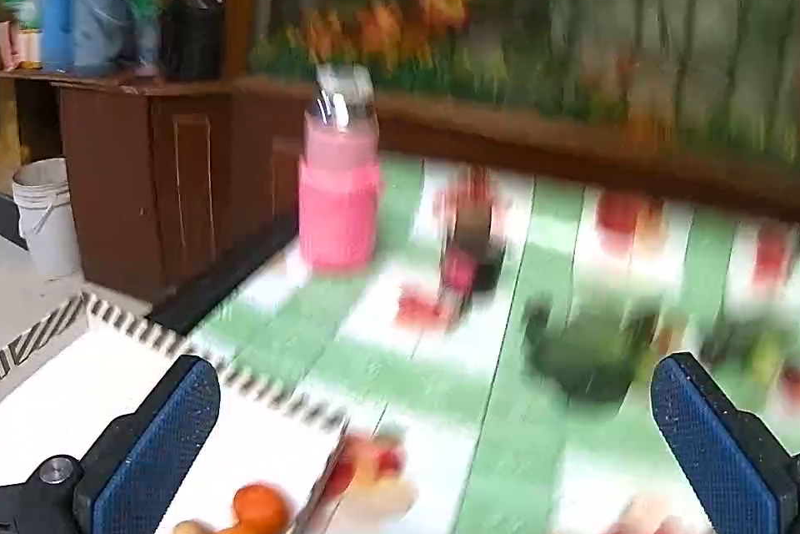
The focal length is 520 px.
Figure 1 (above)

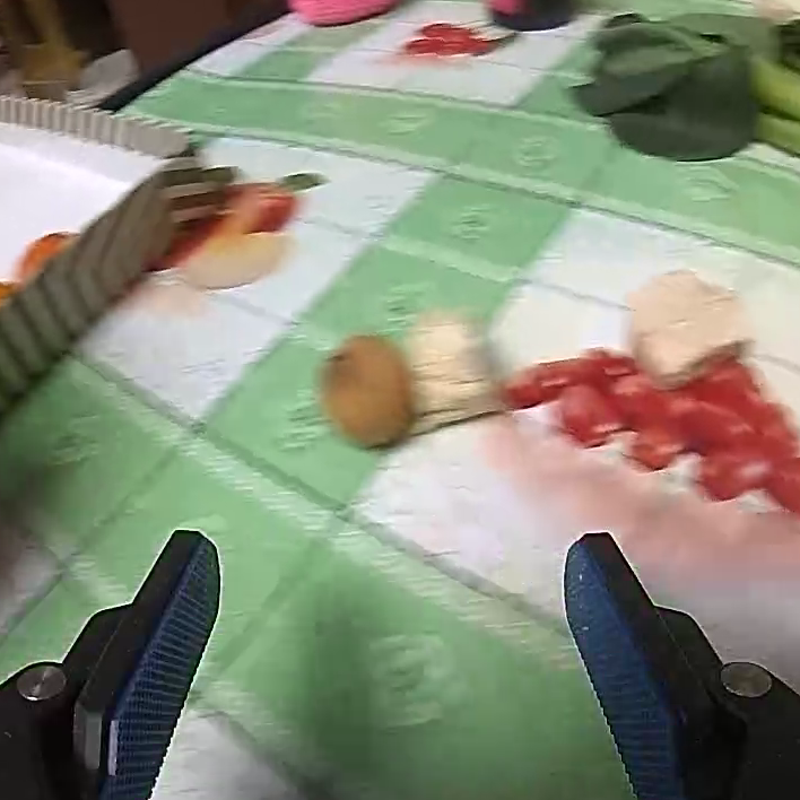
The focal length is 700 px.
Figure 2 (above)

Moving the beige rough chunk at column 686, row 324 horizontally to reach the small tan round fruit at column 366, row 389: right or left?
left

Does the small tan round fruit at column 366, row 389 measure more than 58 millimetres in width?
no

